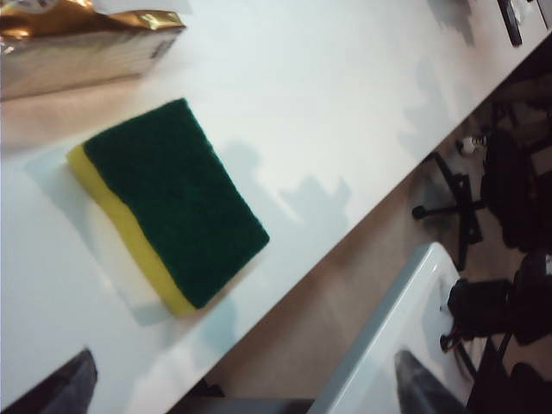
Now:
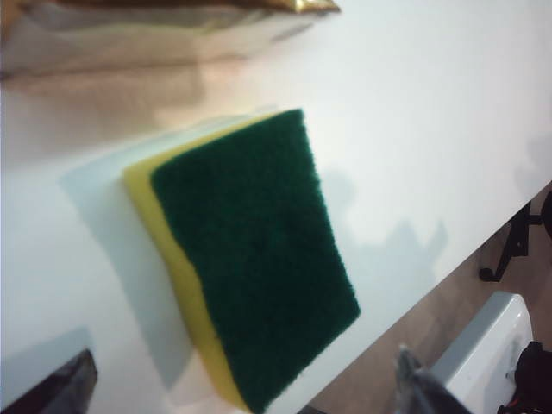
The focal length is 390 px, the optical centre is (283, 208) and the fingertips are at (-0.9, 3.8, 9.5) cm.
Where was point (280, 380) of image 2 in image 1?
[214, 286]
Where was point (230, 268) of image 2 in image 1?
[156, 207]
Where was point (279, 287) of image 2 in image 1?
[198, 221]
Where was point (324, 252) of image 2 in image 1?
[229, 196]
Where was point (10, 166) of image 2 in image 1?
out of view
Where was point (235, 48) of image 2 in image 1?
[126, 66]
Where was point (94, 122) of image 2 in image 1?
[40, 130]
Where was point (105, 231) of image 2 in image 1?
[61, 199]
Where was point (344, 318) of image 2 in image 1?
[257, 242]
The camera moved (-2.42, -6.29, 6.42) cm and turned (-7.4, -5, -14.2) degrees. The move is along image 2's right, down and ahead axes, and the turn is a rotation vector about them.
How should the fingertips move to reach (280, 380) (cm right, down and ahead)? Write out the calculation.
Same point in image 1: (214, 286)
Lens distortion: small
Corrected for the turn = (214, 286) rotated by (7.4, 5, 14.2) degrees = (239, 220)
Shift in y = 220 - 380 = -160 px
Pixels from centre = 220 - 208 = 12 px
Depth = (focal length × move down - pixels from centre × move ahead) / shift = (390 × (-6.29) - 12 × 6.42) / (-160) = (-2453.1 - 77.04) / (-160) = -2530.14 / (-160) = 15.8 cm
Right of the camera = (x - centre x) × depth / focal length = (280 - 283) × 15.8 / 390 = -0.1 cm
Down from the camera = (y - centre y) × depth / focal length = (380 - 208) × 15.8 / 390 = 7.0 cm
Offset = (right, down, depth) - fingertips = (-0.1, 7.0, 15.8) - (-0.9, 3.8, 9.5) = (0.8, 3.2, 6.3) cm
Between the fingers? no
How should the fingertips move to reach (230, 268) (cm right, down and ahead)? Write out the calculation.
Same point in image 1: (156, 207)
Lens distortion: small
Corrected for the turn = (156, 207) rotated by (7.4, 5, 14.2) degrees = (201, 131)
Shift in y = 131 - 268 = -137 px
Pixels from centre = 131 - 208 = -77 px
Depth = (focal length × move down - pixels from centre × move ahead) / shift = (390 × (-6.29) - (-77) × 6.42) / (-137) = (-2453.1 - (-494.34)) / (-137) = -1958.76 / (-137) = 14.3 cm
Right of the camera = (x - centre x) × depth / focal length = (230 - 283) × 14.3 / 390 = -1.9 cm
Down from the camera = (y - centre y) × depth / focal length = (268 - 208) × 14.3 / 390 = 2.2 cm
Offset = (right, down, depth) - fingertips = (-1.9, 2.2, 14.3) - (-0.9, 3.8, 9.5) = (-1.0, -1.6, 4.8) cm
Between the fingers? no
